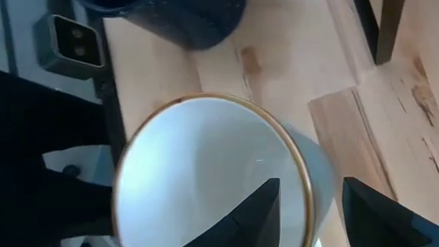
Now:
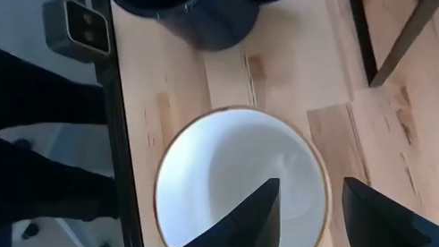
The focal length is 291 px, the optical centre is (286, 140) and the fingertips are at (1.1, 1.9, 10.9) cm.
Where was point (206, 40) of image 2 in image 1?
[194, 38]
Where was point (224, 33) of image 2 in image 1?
[211, 27]
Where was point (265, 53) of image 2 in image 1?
[258, 43]
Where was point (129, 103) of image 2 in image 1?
[127, 117]
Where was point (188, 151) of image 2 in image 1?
[152, 154]
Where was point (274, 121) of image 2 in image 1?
[246, 111]
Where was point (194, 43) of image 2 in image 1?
[183, 43]
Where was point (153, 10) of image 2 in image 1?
[121, 7]
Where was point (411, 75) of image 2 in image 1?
[422, 40]
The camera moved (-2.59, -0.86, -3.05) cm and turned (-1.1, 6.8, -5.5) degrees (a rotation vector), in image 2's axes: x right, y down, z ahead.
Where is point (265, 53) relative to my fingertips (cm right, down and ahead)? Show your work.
Same point in image 1: (258, 43)
Lens distortion: small
Corrected for the turn = (258, 43) rotated by (1.1, -6.8, 5.5) degrees = (232, 31)
Parallax in x = 232 - 265 = -33 px
Pixels from centre = 232 - 286 = -54 px
Depth = (focal length * move right - pixels from centre * move ahead) / parallax = (291 * (-2.59) - (-54) * (-3.05)) / (-33) = (-753.69 - 164.7) / (-33) = -918.39 / (-33) = 27.8 cm
Right of the camera = (x - centre x) * depth / focal length = (265 - 286) * 27.8 / 291 = -2.0 cm
Down from the camera = (y - centre y) * depth / focal length = (53 - 140) * 27.8 / 291 = -8.3 cm
From the fingertips = (right, down, depth) - fingertips = (-2.0, -8.3, 27.8) - (1.1, 1.9, 10.9) = (-3.1, -10.2, 16.9) cm
Is that point where the fingertips would close? no
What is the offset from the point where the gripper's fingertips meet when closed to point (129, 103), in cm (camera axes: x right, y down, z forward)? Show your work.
Same point in image 1: (127, 117)
Lens distortion: small
Corrected for the turn = (127, 117) rotated by (1.1, -6.8, 5.5) degrees = (82, 91)
Parallax in x = 82 - 129 = -47 px
Pixels from centre = 82 - 286 = -204 px
Depth = (focal length * move right - pixels from centre * move ahead) / parallax = (291 * (-2.59) - (-204) * (-3.05)) / (-47) = (-753.69 - 622.2) / (-47) = -1375.89 / (-47) = 29.3 cm
Right of the camera ~ -15.9 cm
Down from the camera ~ -3.8 cm
From the fingertips = (right, down, depth) - fingertips = (-15.9, -3.8, 29.3) - (1.1, 1.9, 10.9) = (-17.0, -5.7, 18.4) cm
Is that point where the fingertips would close? no
